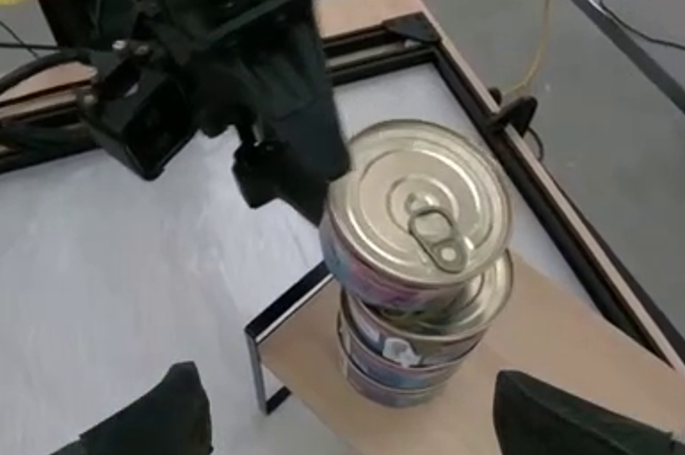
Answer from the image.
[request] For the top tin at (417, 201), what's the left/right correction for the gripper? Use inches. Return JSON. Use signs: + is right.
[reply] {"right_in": 1.4}
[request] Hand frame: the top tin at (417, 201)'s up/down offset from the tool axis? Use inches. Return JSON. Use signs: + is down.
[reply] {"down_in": -0.2}
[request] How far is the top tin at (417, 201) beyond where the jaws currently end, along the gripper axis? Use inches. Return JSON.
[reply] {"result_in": 5.8}
